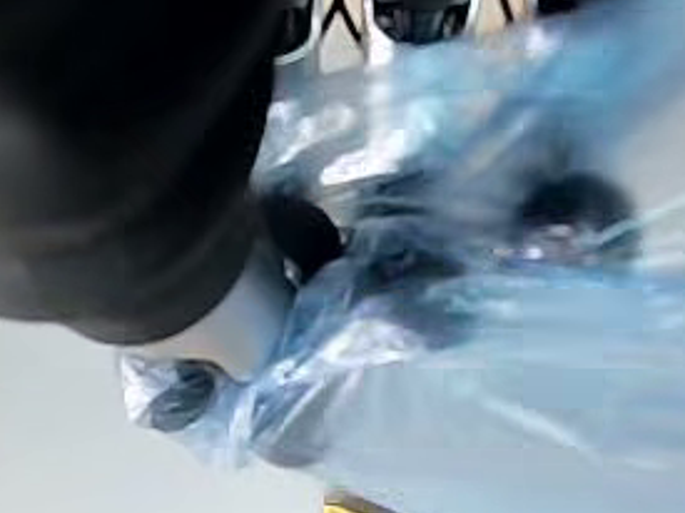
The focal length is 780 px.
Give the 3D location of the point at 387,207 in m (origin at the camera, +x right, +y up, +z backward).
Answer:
(0.006, 0.006, -0.104)

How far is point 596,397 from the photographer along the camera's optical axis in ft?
0.298

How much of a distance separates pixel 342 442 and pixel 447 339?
0.018 meters

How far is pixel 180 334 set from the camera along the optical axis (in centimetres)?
8.9

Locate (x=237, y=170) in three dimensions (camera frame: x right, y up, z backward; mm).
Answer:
(-10, 8, -78)

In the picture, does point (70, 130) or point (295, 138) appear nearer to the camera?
point (70, 130)

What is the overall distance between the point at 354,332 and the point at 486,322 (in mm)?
16

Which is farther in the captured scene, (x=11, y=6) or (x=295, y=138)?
(x=295, y=138)

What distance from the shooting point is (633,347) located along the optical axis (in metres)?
0.093

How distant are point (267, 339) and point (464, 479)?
0.029 meters

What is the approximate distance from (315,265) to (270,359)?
0.047 feet

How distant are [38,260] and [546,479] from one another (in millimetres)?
62

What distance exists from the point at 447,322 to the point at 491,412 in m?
0.012

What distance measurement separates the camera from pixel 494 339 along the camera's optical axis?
0.314ft

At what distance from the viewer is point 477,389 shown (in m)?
0.093

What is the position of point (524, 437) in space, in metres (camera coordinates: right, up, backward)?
(0.021, -0.021, -0.091)

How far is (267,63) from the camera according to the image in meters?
0.074

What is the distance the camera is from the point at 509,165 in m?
0.104

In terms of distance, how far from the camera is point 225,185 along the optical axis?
7.3 cm

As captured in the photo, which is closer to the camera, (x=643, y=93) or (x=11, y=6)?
(x=11, y=6)

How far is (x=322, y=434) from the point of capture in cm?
9.7
